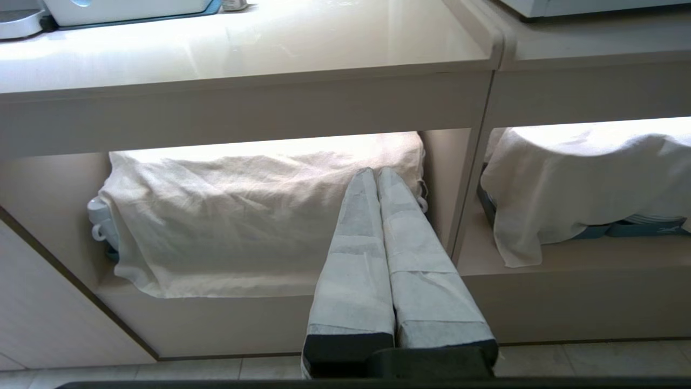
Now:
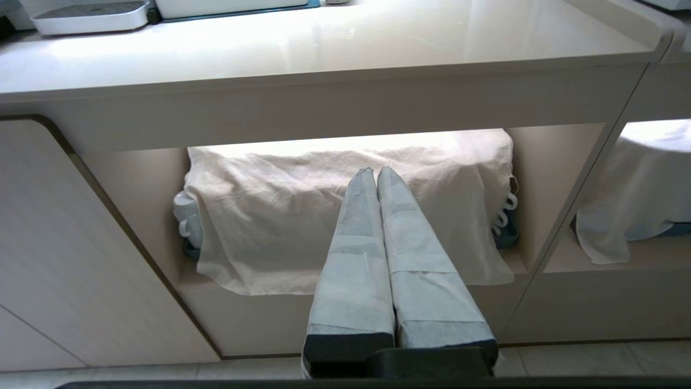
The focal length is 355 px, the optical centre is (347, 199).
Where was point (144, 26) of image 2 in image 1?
[37, 34]
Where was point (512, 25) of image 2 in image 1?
[379, 32]
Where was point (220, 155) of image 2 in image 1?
[136, 160]
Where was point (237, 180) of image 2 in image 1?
[151, 185]
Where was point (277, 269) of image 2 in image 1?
[194, 272]
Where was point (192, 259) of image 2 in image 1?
[114, 262]
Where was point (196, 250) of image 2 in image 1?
[116, 253]
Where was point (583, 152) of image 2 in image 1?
[461, 156]
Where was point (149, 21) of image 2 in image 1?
[43, 29]
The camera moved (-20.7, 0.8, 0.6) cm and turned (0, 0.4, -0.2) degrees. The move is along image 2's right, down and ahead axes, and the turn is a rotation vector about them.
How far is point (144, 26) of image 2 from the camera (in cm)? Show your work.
Match in image 1: (37, 34)
Lens distortion: small
Corrected for the turn = (37, 34) rotated by (0, -0.4, 0.2) degrees = (33, 32)
Parallax in x = 33 - 144 = -111 px
Pixels from centre = 33 - 347 = -314 px
Depth = (focal length * move right - pixels from centre * move ahead) / parallax = (355 * (-20.7) - (-314) * 0.6) / (-111) = (-7348.5 - (-188.4)) / (-111) = -7160.1 / (-111) = 64.5 cm
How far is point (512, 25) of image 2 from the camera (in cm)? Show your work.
Match in image 1: (379, 32)
Lens distortion: small
Corrected for the turn = (379, 32) rotated by (0, -0.4, 0.2) degrees = (377, 32)
Parallax in x = 377 - 512 = -135 px
Pixels from centre = 377 - 347 = 30 px
Depth = (focal length * move right - pixels from centre * move ahead) / parallax = (355 * (-20.7) - 30 * 0.6) / (-135) = (-7348.5 - 18) / (-135) = -7366.5 / (-135) = 54.6 cm
